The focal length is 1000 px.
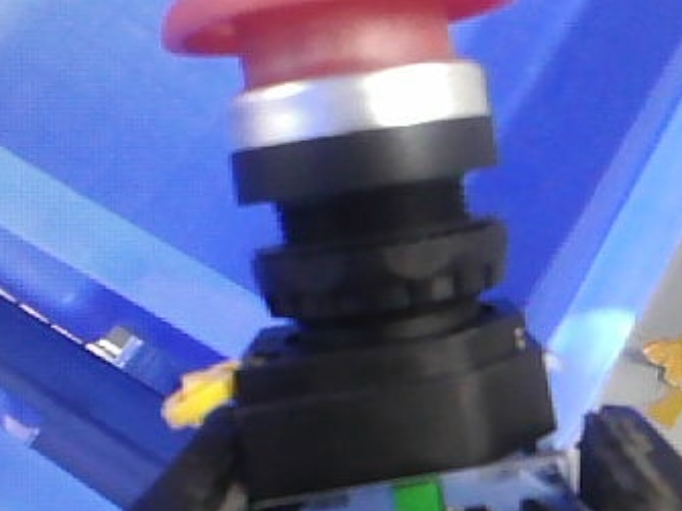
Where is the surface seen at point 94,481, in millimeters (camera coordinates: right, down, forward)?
(-52, 48, 216)

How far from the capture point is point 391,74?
103 mm

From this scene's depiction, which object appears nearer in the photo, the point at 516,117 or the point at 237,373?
the point at 237,373

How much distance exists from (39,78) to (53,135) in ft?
0.087

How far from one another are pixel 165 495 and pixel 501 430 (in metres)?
0.035

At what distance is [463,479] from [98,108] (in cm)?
33.5

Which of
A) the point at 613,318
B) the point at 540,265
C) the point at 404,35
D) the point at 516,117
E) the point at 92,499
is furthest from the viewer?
the point at 516,117

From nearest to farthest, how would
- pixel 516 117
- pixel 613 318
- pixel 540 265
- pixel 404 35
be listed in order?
1. pixel 404 35
2. pixel 613 318
3. pixel 540 265
4. pixel 516 117

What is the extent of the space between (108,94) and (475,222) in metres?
0.327

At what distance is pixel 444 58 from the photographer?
4.25 inches

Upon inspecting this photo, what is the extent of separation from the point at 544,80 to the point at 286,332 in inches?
13.05

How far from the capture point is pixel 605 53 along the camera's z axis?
428 millimetres

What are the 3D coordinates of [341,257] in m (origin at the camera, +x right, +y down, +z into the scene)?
(0.000, 0.000, 0.105)

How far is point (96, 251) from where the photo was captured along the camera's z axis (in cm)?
22.0

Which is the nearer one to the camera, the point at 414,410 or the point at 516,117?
the point at 414,410

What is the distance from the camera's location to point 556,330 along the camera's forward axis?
22.1cm

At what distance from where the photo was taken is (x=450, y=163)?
106 millimetres

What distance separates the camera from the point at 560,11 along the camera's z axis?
437 mm

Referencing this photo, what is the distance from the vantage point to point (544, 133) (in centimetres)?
41.4

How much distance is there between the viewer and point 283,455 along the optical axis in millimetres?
107

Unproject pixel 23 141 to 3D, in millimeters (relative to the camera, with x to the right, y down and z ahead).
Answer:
(-124, -45, 403)

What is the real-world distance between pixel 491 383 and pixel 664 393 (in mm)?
1137

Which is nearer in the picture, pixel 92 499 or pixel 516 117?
pixel 92 499
